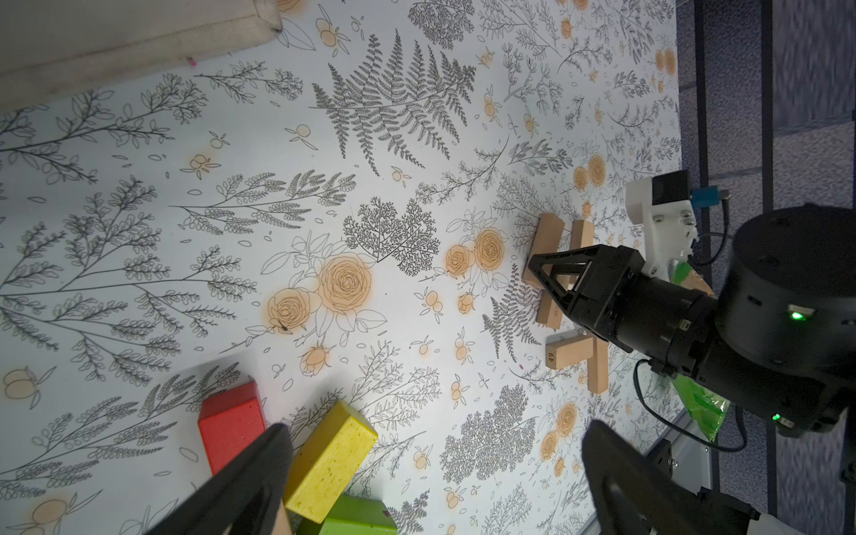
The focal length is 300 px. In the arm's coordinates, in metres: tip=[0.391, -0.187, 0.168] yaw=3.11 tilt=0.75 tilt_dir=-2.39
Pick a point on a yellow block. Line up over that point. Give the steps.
Yellow block: at (331, 463)
Going straight down, the gripper lands at: (320, 346)
Gap right in the picture ≈ 0.002 m
Gap up in the picture ≈ -0.068 m
Picture right, in the arm's axes = (cos(yaw), sin(yaw)) = (cos(3.11), sin(3.11)) = (-1.000, 0.032)
Picture up, in the arm's axes = (-sin(yaw), cos(yaw)) = (-0.032, -1.000)
Move = gap right × picture right + gap up × picture up = 0.002 × (-1.000, 0.032) + (-0.068) × (-0.032, -1.000) = (0.000, 0.068) m
New position = tip + move = (0.391, -0.187) + (0.000, 0.068) = (0.391, -0.119) m
Distance to move = √(0.000² + 0.068²) = 0.068 m
Lined up before moving (within 0.02 m)? 0.068 ≥ 0.02, so no
